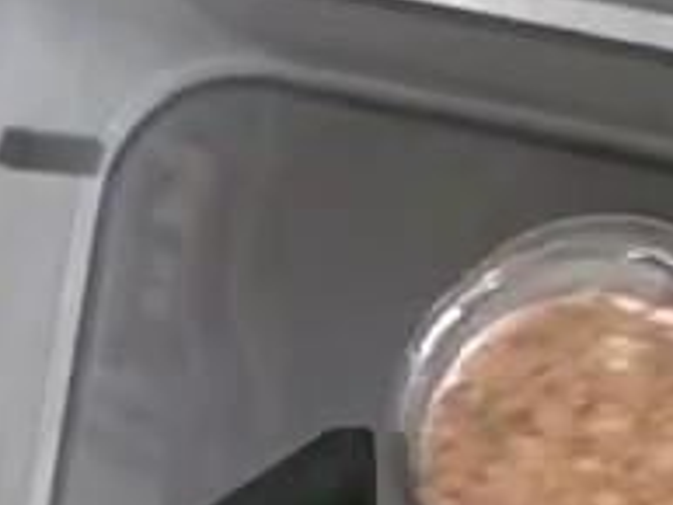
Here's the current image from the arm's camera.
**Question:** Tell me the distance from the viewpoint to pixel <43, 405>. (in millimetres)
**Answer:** approx. 173 millimetres

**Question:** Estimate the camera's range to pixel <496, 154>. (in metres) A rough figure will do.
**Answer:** approx. 0.15 metres

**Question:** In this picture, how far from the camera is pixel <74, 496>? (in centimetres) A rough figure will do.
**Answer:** approx. 17 centimetres

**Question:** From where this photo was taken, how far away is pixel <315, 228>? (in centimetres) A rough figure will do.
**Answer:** approx. 16 centimetres

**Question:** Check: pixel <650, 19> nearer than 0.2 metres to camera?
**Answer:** yes

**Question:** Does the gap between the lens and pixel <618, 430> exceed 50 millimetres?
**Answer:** yes

